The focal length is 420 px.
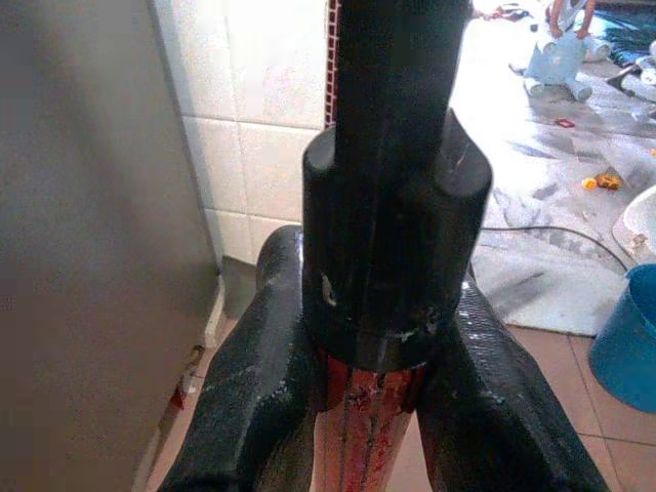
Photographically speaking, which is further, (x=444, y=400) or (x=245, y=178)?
(x=245, y=178)

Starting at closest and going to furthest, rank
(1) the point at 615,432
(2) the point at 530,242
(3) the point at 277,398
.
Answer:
(3) the point at 277,398, (1) the point at 615,432, (2) the point at 530,242

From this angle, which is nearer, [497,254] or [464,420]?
[464,420]

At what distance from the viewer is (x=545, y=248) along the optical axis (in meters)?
1.351

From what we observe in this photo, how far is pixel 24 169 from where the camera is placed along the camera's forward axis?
17.81 inches

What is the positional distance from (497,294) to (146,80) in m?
1.024

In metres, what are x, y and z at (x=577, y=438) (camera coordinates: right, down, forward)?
(0.034, 0.027, 0.058)

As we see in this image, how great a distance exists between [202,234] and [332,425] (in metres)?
0.904

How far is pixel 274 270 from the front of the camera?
0.269 feet

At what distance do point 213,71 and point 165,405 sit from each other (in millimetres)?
667

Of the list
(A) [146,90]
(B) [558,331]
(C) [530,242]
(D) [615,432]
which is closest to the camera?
(A) [146,90]

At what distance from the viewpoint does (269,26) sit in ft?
2.370

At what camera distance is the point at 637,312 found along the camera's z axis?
2.842 ft

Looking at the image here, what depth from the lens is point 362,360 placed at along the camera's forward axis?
2.57 inches

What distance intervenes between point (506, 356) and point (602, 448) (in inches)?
42.82

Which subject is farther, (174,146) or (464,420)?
(174,146)

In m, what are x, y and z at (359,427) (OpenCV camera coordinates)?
(0.005, 0.036, 0.080)

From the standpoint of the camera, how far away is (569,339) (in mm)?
1094

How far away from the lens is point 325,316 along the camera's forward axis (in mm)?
64

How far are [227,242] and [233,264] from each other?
0.071 metres

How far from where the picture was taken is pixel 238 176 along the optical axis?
0.952 m

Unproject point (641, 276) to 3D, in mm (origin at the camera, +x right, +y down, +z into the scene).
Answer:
(719, 80, 968)

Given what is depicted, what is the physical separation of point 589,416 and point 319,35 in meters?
0.991
